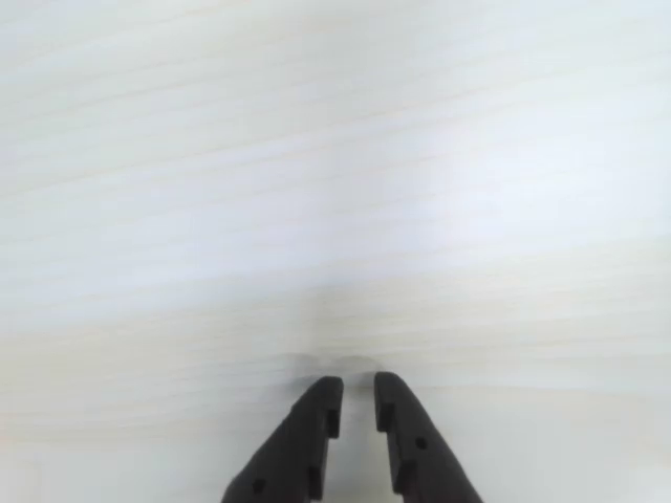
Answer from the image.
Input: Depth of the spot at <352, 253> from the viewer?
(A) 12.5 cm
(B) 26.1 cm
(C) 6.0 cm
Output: (A) 12.5 cm
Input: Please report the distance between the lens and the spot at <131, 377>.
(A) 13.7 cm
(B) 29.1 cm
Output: (A) 13.7 cm
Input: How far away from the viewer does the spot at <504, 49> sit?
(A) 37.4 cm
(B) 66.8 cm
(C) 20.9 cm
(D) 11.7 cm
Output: (D) 11.7 cm
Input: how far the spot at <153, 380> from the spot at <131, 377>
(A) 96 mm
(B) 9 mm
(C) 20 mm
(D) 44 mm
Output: (B) 9 mm
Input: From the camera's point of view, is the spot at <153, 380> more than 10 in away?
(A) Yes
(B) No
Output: (B) No
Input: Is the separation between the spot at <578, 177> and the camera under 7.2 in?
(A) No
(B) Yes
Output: (B) Yes
